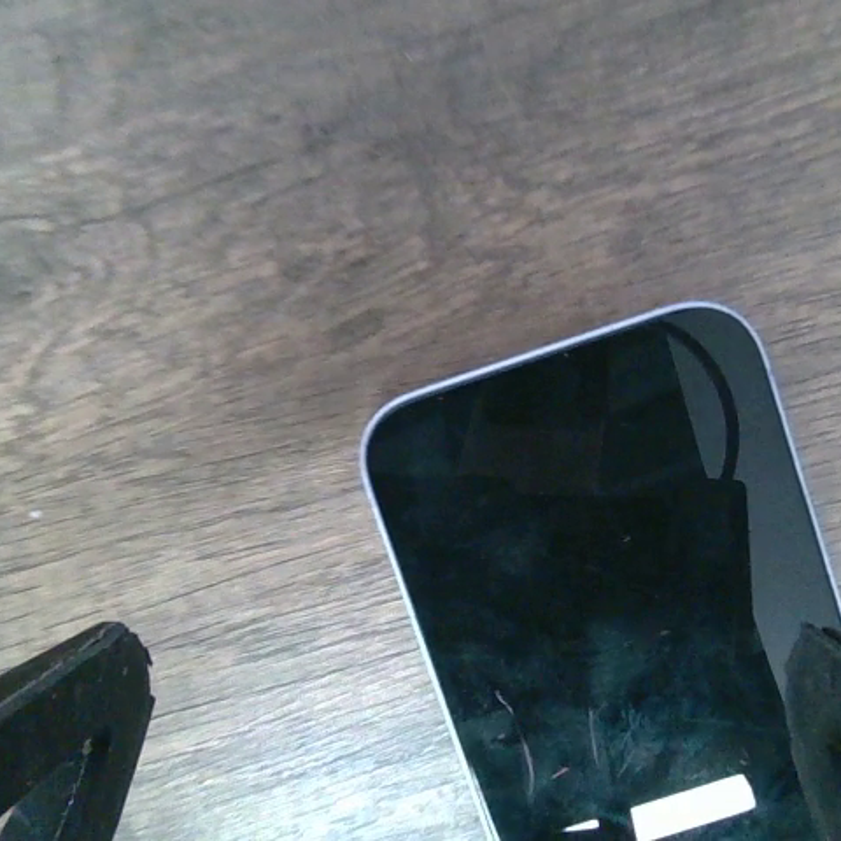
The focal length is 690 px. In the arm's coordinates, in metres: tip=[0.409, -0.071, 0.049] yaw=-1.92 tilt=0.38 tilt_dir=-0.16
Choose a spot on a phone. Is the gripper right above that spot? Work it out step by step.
Phone: pixel (600, 596)
Spot straight below the gripper: (478, 599)
Error right in the picture ≈ 0.022 m
Error up in the picture ≈ 0.002 m
Picture right, in the arm's axes = (cos(yaw), sin(yaw)) = (cos(-1.92), sin(-1.92)) = (-0.342, -0.940)
Picture up, in the arm's axes = (-sin(yaw), cos(yaw)) = (0.940, -0.342)
Move = error right × picture right + error up × picture up = 0.022 × (-0.342, -0.940) + 0.002 × (0.940, -0.342) = (-0.006, -0.021) m
Target = tip + move = (0.409, -0.071) + (-0.006, -0.021) = (0.403, -0.092) m
Distance to move = √((-0.006)² + (-0.021)²) = 0.022 m
Lined up (within 0.02 m)? 0.022 ≥ 0.02, so no
